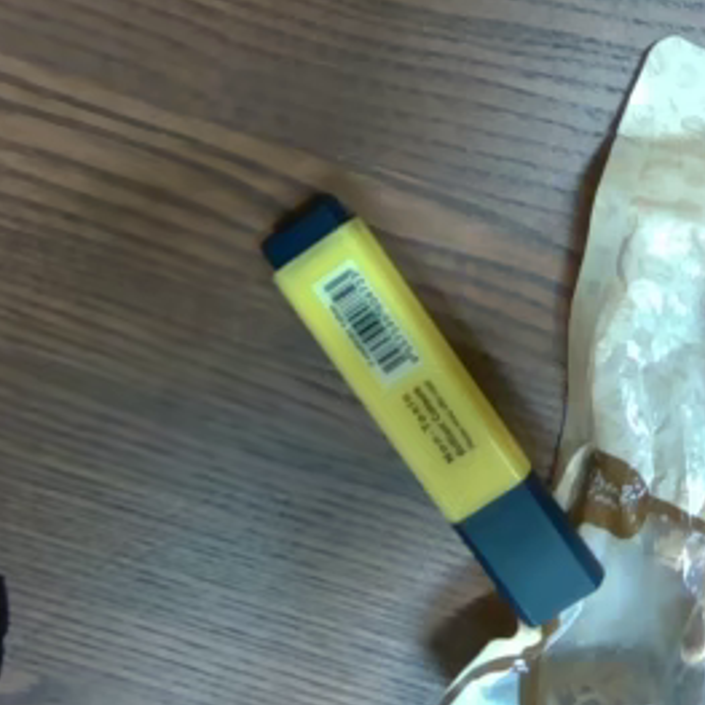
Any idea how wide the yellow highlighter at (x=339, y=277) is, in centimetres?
The yellow highlighter at (x=339, y=277): about 2.5 centimetres.
